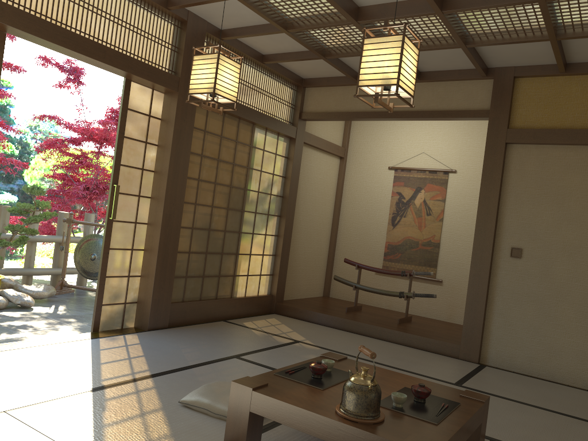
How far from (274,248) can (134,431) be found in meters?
3.99

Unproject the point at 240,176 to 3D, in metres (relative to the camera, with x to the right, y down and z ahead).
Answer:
(-0.61, -0.50, 5.74)

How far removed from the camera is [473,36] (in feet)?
14.5

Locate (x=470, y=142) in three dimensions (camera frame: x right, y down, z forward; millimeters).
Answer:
(2316, -1028, 6680)

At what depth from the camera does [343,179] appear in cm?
760

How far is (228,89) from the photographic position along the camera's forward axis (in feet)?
10.3

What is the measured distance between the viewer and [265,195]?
6178 mm

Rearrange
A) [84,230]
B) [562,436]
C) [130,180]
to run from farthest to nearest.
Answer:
[84,230] > [130,180] > [562,436]

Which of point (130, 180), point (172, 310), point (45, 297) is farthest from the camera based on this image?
point (45, 297)

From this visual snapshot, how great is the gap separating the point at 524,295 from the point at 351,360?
2.60m

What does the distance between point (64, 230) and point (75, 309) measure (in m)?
1.68

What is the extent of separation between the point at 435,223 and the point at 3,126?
19.7 feet

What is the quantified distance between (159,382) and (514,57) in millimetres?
4258

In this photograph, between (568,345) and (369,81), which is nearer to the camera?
(369,81)

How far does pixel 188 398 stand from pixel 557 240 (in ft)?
12.2

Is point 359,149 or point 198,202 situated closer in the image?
point 198,202

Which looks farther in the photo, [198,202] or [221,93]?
[198,202]

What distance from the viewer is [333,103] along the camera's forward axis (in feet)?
20.6

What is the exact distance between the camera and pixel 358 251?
743 centimetres

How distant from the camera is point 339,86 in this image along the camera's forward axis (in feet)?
20.5

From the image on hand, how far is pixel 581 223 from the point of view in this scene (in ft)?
15.6

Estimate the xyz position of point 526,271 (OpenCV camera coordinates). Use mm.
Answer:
(2265, 496, 4965)

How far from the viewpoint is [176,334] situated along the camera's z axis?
4686mm
